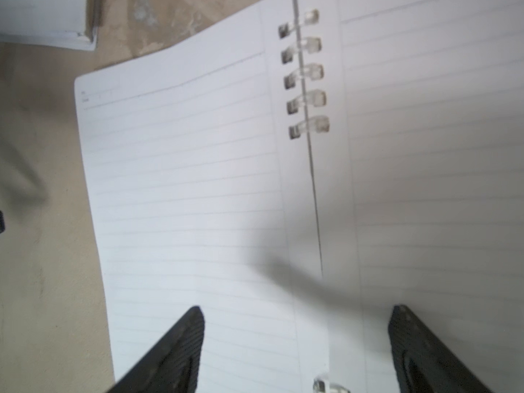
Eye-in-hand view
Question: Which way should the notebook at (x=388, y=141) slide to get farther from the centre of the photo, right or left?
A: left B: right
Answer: B: right

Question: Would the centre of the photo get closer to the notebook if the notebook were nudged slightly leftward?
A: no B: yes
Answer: B: yes

